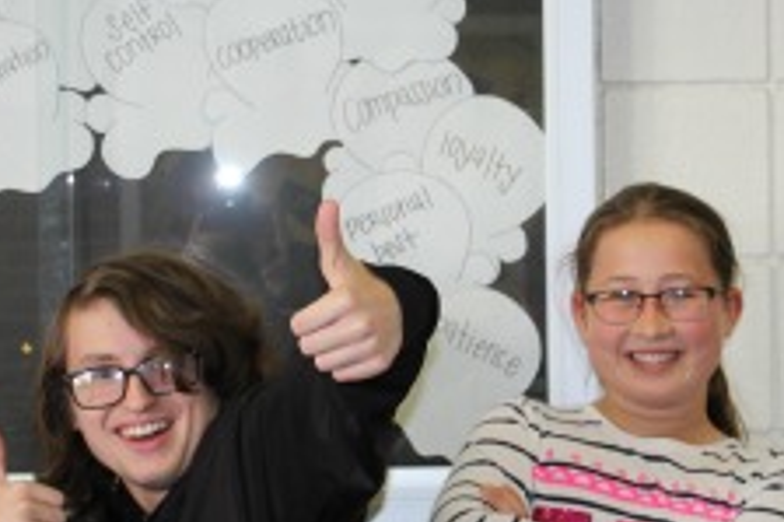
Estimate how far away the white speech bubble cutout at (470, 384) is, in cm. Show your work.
Edge pixels: (504, 293), (442, 459)
Real size: about 18.0 cm
Apparent size = sqrt((504 - 442)^2 + (459 - 293)^2) = 177 px
Focal length: about 1990 px
Depth = focal length * real size / apparent size = 1990 * 18.0 / 177 = 202.4 cm
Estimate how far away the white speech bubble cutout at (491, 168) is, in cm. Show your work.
Edge pixels: (452, 104), (530, 218)
Real size: about 14.1 cm
Apparent size = sqrt((530 - 452)^2 + (218 - 104)^2) = 138 px
Depth = focal length * real size / apparent size = 1990 * 14.1 / 138 = 203.3 cm
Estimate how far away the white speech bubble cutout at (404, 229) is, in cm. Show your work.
Edge pixels: (342, 229), (471, 229)
Real size: about 13.1 cm
Apparent size = 471 - 342 = 129 px
Depth = focal length * real size / apparent size = 1990 * 13.1 / 129 = 202.1 cm
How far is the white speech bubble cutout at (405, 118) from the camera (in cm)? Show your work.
Edge pixels: (336, 96), (473, 96)
Real size: about 14.0 cm
Apparent size = 473 - 336 = 137 px
Depth = focal length * real size / apparent size = 1990 * 14.0 / 137 = 203.4 cm
